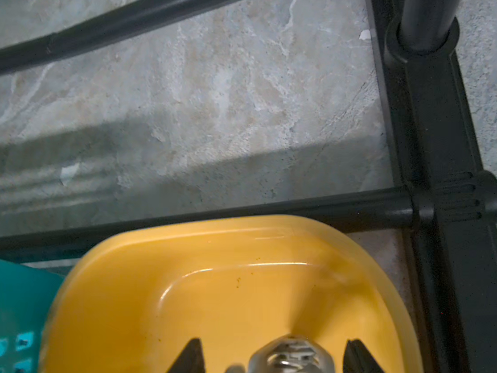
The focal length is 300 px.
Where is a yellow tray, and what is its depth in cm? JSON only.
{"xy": [243, 281], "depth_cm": 18.4}
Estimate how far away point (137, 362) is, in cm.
18.2
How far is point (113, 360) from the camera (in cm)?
16.9
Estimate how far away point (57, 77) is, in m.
0.27
